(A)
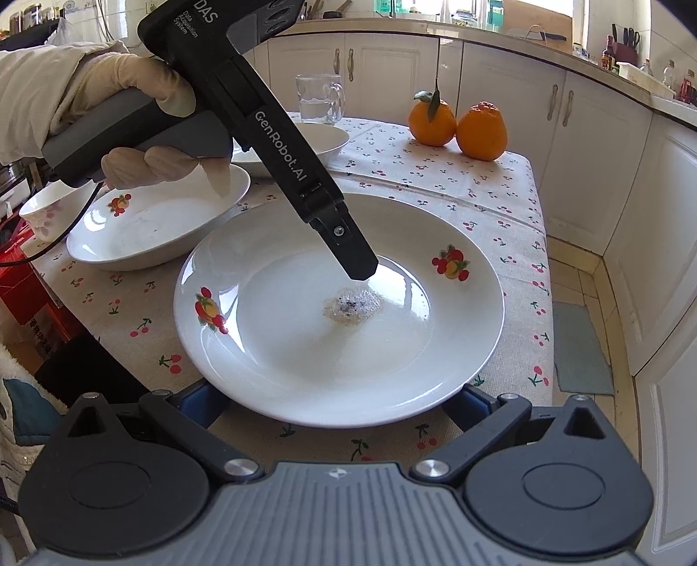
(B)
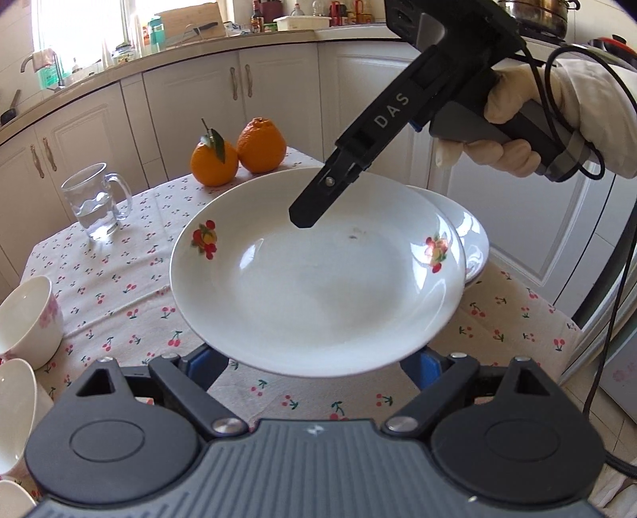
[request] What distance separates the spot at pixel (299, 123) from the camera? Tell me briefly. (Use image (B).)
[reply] I'd estimate 126 centimeters.
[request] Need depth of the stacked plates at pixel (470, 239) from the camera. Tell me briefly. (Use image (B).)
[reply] I'd estimate 27 centimeters.
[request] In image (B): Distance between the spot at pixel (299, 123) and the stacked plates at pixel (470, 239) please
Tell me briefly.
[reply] Around 120 centimeters, point to point.
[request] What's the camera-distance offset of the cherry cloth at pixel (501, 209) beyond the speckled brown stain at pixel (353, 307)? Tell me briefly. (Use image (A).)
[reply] 14 centimeters behind.
